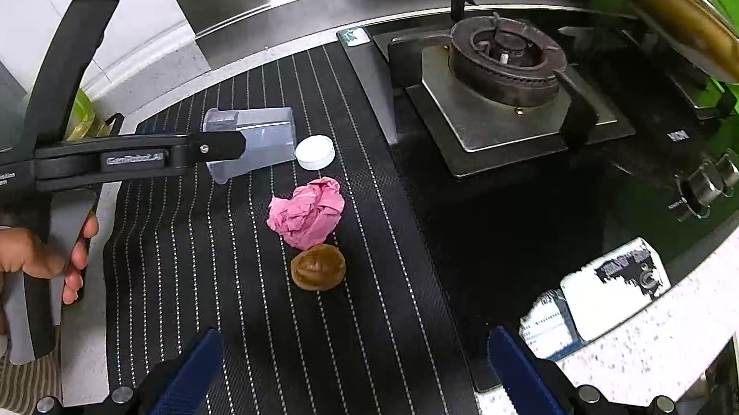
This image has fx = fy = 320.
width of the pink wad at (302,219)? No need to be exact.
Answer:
I'd put it at 2 inches.
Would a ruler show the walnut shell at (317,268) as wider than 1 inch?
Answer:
yes
